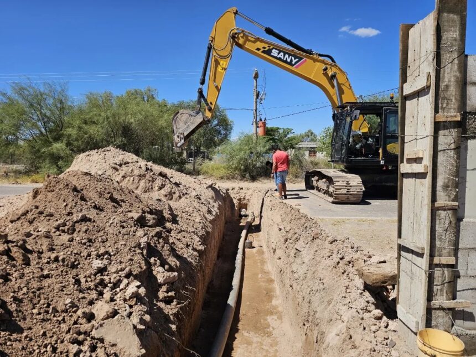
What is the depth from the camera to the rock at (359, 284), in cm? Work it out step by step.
Edge pixels: (355, 277), (364, 290)
Actual size across the line of sight: about 19.0 cm
Apparent size = sqrt((364 - 355)^2 + (290 - 277)^2) = 16 px
Focal length: about 320 px
Depth = focal length * actual size / apparent size = 320 * 19.0 / 16 = 380.0 cm
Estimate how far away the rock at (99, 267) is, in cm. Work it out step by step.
Edge pixels: (95, 259), (95, 274)
Actual size across the line of sight: about 15.2 cm
Apparent size = 274 - 259 = 15 px
Depth = focal length * actual size / apparent size = 320 * 15.2 / 15 = 324.3 cm
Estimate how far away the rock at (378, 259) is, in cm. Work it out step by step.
Edge pixels: (369, 261), (386, 260)
Actual size across the line of sight: about 22.1 cm
Apparent size = sqrt((386 - 369)^2 + (261 - 260)^2) = 17 px
Depth = focal length * actual size / apparent size = 320 * 22.1 / 17 = 416.0 cm
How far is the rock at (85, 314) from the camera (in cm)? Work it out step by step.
Edge pixels: (76, 311), (94, 317)
Actual size across the line of sight: about 15.1 cm
Apparent size = sqrt((94 - 76)^2 + (317 - 311)^2) = 19 px
Depth = focal length * actual size / apparent size = 320 * 15.1 / 19 = 254.3 cm
